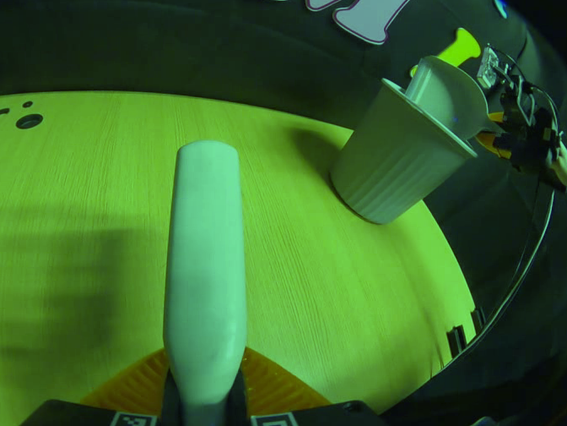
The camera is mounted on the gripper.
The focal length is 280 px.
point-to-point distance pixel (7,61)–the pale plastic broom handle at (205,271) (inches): 23.3
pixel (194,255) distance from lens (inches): 4.2
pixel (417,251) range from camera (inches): 20.4
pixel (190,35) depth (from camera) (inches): 14.5
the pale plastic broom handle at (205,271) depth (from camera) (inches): 4.1
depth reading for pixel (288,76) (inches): 20.6
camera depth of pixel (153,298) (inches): 9.2
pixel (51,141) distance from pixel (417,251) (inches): 27.8
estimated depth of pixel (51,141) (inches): 11.3
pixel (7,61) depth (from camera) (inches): 8.7
